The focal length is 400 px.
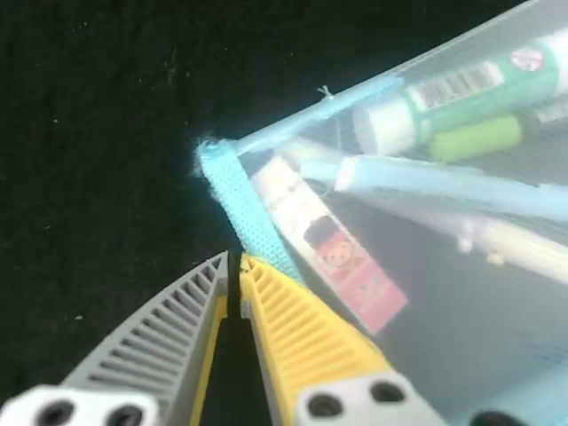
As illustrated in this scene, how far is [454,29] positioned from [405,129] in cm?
4.1

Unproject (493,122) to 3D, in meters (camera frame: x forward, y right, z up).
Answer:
(0.139, 0.075, 0.029)

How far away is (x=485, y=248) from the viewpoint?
0.138 m

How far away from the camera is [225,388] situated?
132mm

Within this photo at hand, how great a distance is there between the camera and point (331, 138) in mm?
139

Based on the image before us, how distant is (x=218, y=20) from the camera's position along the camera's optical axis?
0.456ft

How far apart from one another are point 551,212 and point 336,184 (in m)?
0.073

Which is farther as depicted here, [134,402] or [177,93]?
[177,93]

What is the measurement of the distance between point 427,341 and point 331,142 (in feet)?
0.243

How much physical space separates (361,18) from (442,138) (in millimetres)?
50

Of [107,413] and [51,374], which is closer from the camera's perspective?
[107,413]

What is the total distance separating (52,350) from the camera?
0.131m

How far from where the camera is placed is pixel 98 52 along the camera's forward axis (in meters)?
0.137

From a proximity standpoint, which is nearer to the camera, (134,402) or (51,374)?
(134,402)

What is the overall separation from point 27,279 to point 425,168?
0.448ft

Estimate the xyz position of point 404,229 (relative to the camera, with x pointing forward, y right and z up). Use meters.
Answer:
(0.138, 0.044, -0.007)

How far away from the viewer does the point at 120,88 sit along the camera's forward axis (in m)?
0.137

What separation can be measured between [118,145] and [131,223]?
0.086 ft

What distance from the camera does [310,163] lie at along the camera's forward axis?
13.8cm

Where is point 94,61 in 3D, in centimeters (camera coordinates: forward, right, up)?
(13.7, -6.1, 4.9)

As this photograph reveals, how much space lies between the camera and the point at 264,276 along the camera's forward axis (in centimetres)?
12.0
